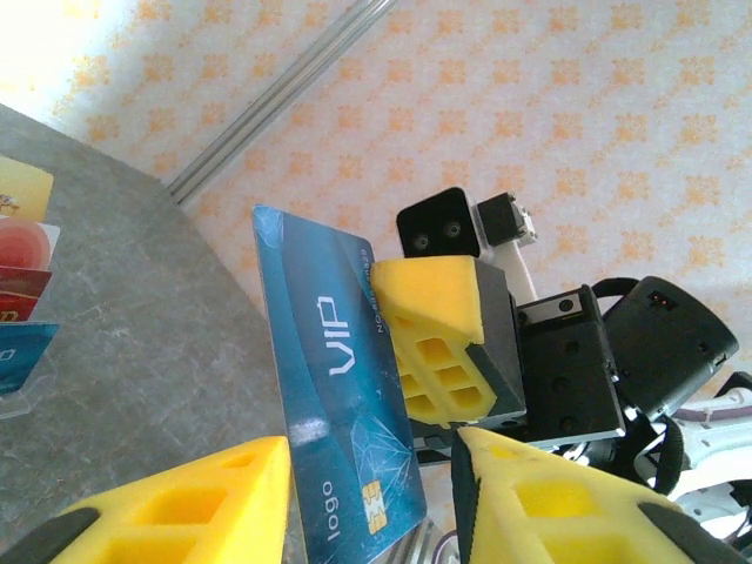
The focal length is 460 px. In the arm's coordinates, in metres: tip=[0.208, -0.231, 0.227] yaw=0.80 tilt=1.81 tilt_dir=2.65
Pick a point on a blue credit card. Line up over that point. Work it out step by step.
Blue credit card: pixel (361, 499)
Where the gripper would land: (313, 507)
Error right in the picture: about 0.011 m
Error up in the picture: about 0.013 m
Picture right, in the arm's axes = (cos(yaw), sin(yaw)) = (cos(0.80), sin(0.80)) = (0.697, 0.717)
Picture up, in the arm's axes = (-sin(yaw), cos(yaw)) = (-0.717, 0.697)
Move = error right * picture right + error up * picture up = 0.011 * (0.697, 0.717) + 0.013 * (-0.717, 0.697) = (-0.002, 0.017) m
Target = tip + move = (0.208, -0.231) + (-0.002, 0.017) = (0.206, -0.214) m
Length of the move = sqrt((-0.002)^2 + 0.017^2) = 0.017 m
Lined up before moving (within 0.02 m)? 0.017 < 0.02, so yes
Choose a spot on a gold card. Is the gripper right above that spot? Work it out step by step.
Gold card: pixel (25, 185)
Where the gripper would land: (313, 507)
Error right in the picture: about -0.204 m
Error up in the picture: about 0.190 m
Picture right, in the arm's axes = (cos(yaw), sin(yaw)) = (cos(0.80), sin(0.80)) = (0.697, 0.717)
Picture up, in the arm's axes = (-sin(yaw), cos(yaw)) = (-0.717, 0.697)
Move = error right * picture right + error up * picture up = -0.204 * (0.697, 0.717) + 0.190 * (-0.717, 0.697) = (-0.278, -0.014) m
Target = tip + move = (0.208, -0.231) + (-0.278, -0.014) = (-0.070, -0.245) m
Length of the move = sqrt((-0.278)^2 + (-0.014)^2) = 0.278 m
Lined up (within 0.02 m)? 0.278 >= 0.02, so no
